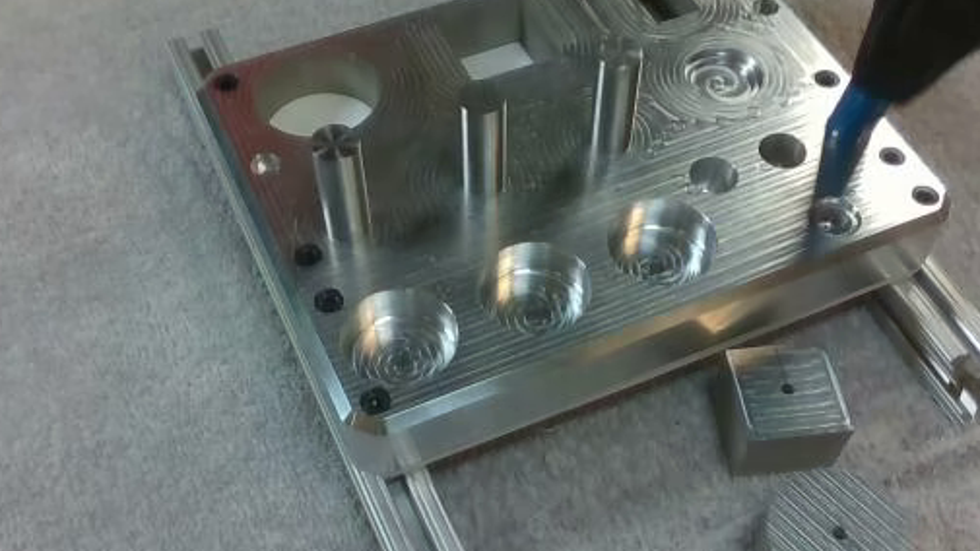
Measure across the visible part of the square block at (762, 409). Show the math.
Real size ≈ 4.5 cm
Endpoints: (717, 414), (845, 402)
Size in pixels = √((845 - 717)² + (414 - 402)²) = 129 px
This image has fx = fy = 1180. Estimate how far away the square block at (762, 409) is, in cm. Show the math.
Depth = focal length · real size / size in pixels = 1180 · 4.5 / 129 = 41.2 cm
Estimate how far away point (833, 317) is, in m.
0.467
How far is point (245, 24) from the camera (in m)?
0.549
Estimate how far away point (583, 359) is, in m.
0.394
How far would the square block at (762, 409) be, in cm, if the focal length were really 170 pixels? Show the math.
Depth = focal length · real size / size in pixels = 170 · 4.5 / 129 = 5.9 cm
